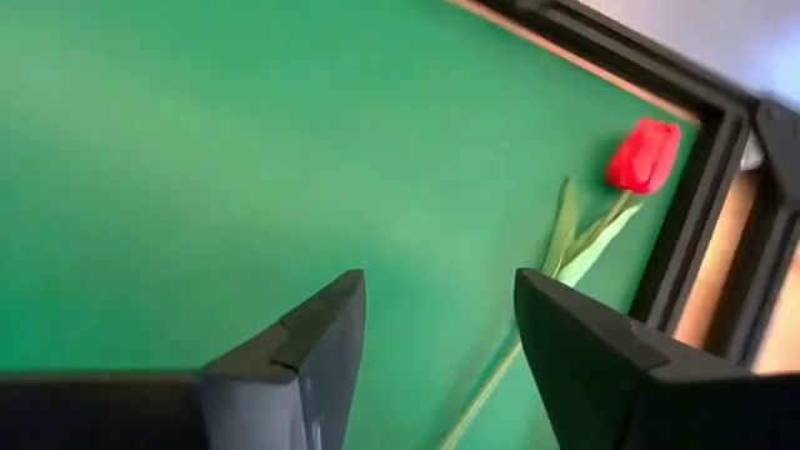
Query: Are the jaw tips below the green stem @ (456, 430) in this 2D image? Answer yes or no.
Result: No.
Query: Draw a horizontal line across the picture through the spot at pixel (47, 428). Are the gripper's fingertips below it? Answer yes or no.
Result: No.
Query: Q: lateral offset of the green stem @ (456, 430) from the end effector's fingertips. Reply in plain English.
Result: The lateral move that lines the hand up with the green stem @ (456, 430) is 25 mm to the right.
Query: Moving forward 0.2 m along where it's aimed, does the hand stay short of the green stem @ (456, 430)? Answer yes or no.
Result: no
